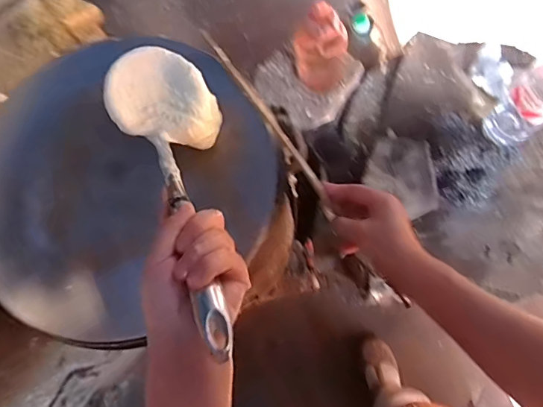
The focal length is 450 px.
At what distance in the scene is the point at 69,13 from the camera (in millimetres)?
876

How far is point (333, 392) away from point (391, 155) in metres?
0.97

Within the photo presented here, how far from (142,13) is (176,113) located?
135.7 centimetres

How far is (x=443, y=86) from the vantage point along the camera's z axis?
67.3 centimetres

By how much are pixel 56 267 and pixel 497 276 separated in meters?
0.56

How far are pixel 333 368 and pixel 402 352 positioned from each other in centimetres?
23.2

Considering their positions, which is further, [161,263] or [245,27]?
[245,27]

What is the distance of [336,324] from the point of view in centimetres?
136.5

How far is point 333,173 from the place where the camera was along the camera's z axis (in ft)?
2.19

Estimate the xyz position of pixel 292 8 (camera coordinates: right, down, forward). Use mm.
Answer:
(81, -749, 1680)

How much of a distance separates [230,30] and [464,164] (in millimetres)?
1244

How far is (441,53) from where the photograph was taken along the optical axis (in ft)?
2.31

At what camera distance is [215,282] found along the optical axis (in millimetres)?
337

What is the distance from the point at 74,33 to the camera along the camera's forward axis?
0.85m

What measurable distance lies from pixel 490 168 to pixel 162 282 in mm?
495

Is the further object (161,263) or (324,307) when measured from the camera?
(324,307)

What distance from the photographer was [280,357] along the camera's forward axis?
4.596 ft

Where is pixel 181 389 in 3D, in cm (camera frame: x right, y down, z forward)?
(-6.1, 12.7, 32.2)

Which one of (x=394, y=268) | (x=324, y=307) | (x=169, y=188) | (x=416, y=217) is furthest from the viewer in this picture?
(x=324, y=307)

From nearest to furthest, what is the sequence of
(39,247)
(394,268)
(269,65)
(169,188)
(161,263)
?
(161,263)
(169,188)
(394,268)
(39,247)
(269,65)

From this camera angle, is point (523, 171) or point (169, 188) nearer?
point (169, 188)

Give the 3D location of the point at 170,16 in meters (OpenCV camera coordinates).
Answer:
(-0.364, -0.677, 1.621)

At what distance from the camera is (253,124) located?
575 millimetres
